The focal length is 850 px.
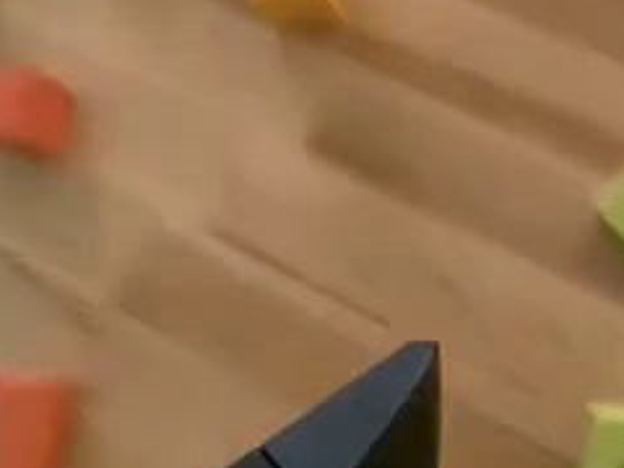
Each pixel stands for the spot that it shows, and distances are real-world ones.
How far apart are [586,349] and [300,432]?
0.828 feet

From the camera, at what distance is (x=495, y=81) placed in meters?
0.339

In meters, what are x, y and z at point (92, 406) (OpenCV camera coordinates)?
(-0.085, 0.070, 0.377)

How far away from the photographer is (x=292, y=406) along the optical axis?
0.347 metres

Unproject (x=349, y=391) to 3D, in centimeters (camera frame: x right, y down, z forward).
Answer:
(0.4, 1.7, 9.1)

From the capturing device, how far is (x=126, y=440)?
36.9 cm

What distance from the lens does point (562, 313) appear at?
315 millimetres

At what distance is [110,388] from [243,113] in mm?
125

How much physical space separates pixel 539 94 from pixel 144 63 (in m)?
0.174

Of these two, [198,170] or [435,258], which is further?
[198,170]

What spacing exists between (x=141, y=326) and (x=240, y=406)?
5.5cm

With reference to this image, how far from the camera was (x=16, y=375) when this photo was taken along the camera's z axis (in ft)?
1.281

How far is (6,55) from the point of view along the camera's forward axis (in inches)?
16.53

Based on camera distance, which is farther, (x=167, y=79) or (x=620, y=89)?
(x=167, y=79)

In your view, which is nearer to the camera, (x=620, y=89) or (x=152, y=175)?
(x=620, y=89)

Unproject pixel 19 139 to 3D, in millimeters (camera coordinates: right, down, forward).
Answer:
(-114, -39, 382)

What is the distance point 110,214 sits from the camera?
1.275ft

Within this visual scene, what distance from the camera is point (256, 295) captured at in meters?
0.360

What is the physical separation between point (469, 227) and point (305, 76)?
9.7cm

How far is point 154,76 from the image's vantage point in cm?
39.3

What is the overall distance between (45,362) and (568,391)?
0.217 meters
